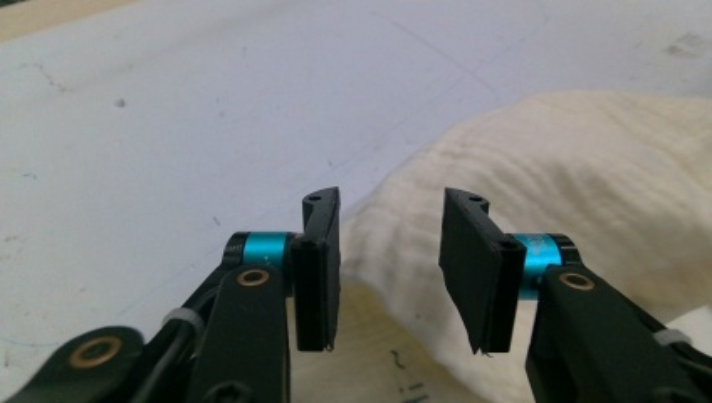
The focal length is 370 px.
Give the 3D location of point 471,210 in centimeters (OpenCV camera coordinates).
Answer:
(2.9, 0.2, 9.1)

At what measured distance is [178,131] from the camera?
202 mm

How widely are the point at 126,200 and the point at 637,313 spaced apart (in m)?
0.197

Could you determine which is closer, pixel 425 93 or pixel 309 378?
pixel 309 378

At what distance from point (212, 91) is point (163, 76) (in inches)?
1.33

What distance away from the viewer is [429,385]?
143mm

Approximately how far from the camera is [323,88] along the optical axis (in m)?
0.231

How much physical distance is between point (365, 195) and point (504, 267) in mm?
120

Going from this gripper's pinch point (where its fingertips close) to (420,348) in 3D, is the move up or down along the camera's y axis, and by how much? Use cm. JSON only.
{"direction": "down", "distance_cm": 5.4}

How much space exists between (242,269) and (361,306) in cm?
9.5

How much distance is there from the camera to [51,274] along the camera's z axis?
0.154 meters

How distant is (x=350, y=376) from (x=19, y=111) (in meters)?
0.226

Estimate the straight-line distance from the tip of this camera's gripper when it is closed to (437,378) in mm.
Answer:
74

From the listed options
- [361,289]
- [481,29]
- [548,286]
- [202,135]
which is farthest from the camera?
[481,29]

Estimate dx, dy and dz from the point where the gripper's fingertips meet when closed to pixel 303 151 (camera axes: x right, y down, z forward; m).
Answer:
(-0.039, -0.035, 0.088)

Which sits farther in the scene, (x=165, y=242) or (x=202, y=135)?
(x=202, y=135)

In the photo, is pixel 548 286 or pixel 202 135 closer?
pixel 548 286

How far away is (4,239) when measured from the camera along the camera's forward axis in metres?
0.160

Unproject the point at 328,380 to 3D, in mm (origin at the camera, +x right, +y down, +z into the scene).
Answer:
(-11, 70, 142)

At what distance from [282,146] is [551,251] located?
0.154 meters

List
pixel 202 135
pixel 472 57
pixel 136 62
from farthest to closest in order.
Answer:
pixel 472 57 → pixel 136 62 → pixel 202 135

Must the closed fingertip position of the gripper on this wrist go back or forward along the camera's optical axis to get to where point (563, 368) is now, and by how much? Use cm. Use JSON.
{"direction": "back", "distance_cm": 4.7}

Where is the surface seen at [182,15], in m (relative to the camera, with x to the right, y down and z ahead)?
(-0.125, -0.133, 0.259)

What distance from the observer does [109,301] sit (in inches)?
5.91

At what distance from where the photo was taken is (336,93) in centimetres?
22.9

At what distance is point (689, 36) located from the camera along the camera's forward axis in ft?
1.007

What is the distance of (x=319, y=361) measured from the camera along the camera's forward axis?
14.5cm
